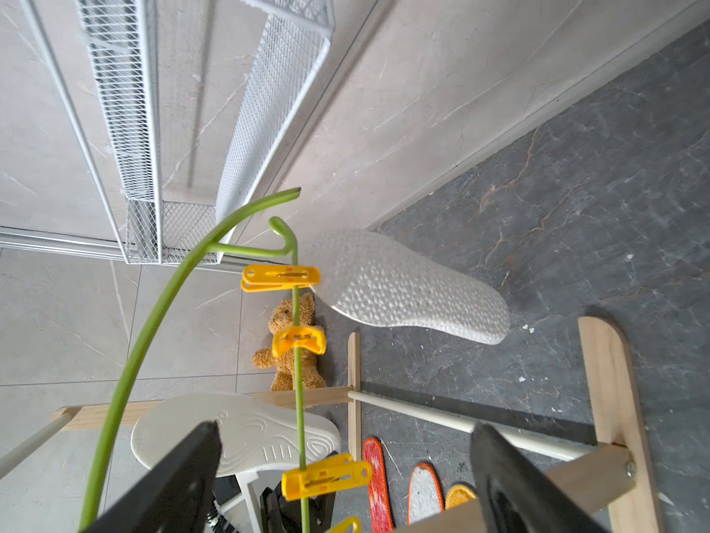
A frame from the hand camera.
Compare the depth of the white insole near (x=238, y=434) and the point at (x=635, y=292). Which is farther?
the white insole near (x=238, y=434)

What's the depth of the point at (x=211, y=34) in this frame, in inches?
10.6 inches

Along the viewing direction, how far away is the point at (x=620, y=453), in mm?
241 millimetres

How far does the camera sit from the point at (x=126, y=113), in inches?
12.0 inches

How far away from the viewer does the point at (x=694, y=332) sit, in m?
0.230 metres

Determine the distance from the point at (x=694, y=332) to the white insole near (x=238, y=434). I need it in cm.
40.5 centimetres

